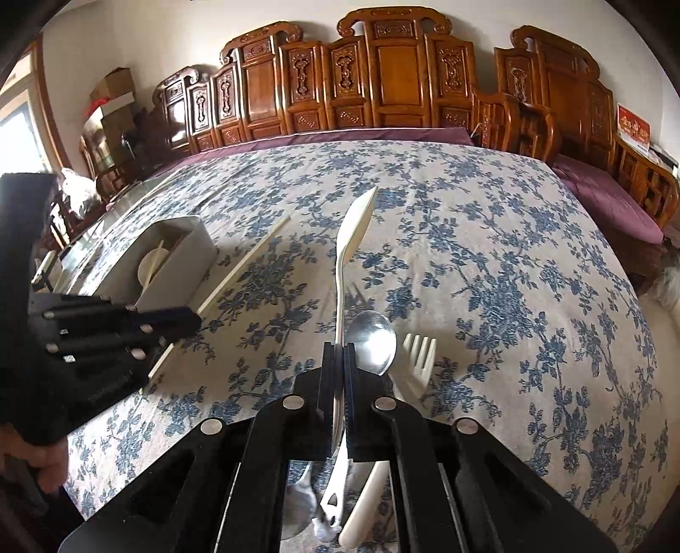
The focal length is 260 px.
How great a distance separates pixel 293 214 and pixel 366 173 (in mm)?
153

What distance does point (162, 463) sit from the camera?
0.046m

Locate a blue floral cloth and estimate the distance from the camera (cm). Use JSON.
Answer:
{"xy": [510, 255], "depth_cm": 23.4}

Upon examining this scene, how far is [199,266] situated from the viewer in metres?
0.270

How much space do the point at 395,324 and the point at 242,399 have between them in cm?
13.2

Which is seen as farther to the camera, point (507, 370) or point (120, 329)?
point (507, 370)

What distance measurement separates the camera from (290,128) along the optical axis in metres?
1.132

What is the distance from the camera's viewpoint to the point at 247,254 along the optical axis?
0.963 ft

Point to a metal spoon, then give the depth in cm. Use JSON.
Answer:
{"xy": [372, 340], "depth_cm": 17.7}

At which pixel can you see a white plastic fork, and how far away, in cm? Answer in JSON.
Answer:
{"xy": [419, 353], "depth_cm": 16.7}

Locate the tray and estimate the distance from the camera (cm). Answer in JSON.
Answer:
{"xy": [174, 255], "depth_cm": 22.9}

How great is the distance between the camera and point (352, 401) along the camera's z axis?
0.270 ft

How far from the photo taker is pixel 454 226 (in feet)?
0.918

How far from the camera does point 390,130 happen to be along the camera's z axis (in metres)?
0.933

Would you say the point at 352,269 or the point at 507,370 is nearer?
the point at 507,370

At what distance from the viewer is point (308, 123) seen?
109.7 centimetres

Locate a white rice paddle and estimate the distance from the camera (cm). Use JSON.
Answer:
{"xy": [355, 226], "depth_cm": 14.2}

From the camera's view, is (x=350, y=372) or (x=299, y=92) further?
(x=299, y=92)

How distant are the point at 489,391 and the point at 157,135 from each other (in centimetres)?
220.1

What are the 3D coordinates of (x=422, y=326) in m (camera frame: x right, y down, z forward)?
(0.066, 0.031, 0.198)

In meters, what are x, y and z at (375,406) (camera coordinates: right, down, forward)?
(0.012, 0.038, 0.078)

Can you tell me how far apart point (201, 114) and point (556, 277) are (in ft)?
5.885
